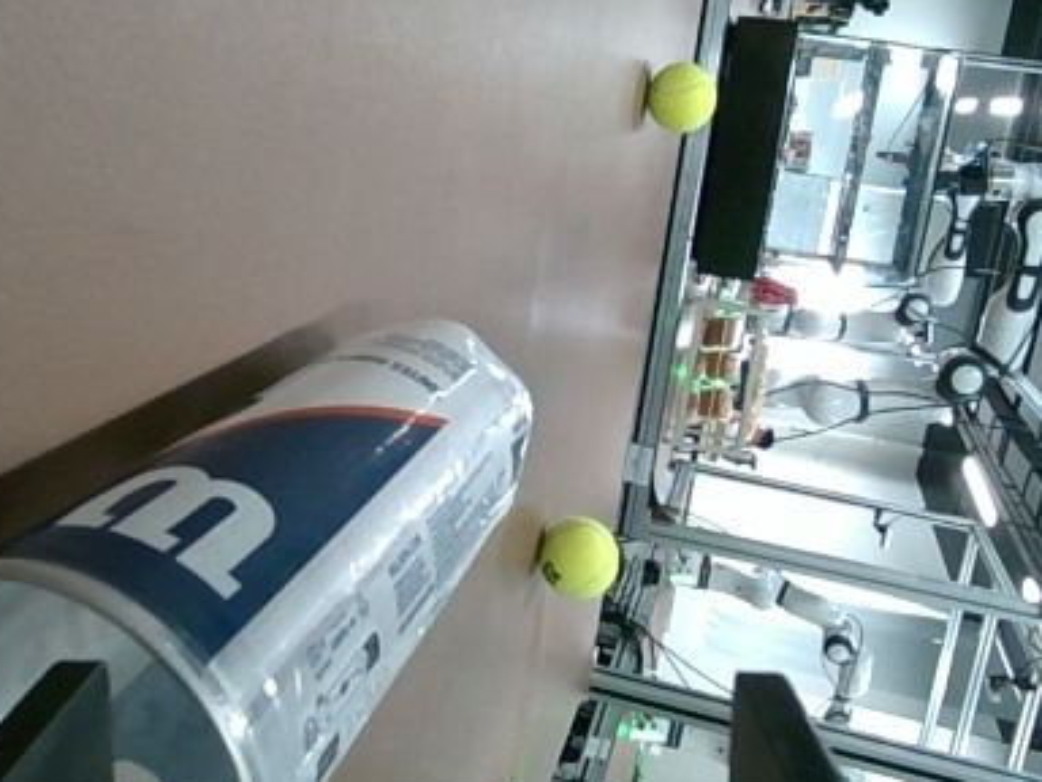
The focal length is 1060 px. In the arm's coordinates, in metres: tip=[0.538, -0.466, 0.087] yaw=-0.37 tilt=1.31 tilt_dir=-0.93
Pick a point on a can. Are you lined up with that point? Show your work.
Can: at (253, 585)
Going straight down, the gripper lands at: (261, 687)
Offset right in the image ≈ 0.015 m
Offset up in the image ≈ 0.005 m
Image right, in the arm's axes = (cos(yaw), sin(yaw)) = (cos(-0.37), sin(-0.37)) = (0.932, -0.362)
Image up, in the arm's axes = (-sin(yaw), cos(yaw)) = (0.362, 0.932)
Move = offset right * image right + offset up * image up = 0.015 * (0.932, -0.362) + 0.005 * (0.362, 0.932) = (0.016, -0.001) m
Target = tip + move = (0.538, -0.466) + (0.016, -0.001) = (0.554, -0.467) m
Distance to move = sqrt(0.016^2 + (-0.001)^2) = 0.016 m
Lined up (within 0.02 m)? 0.016 < 0.02, so yes
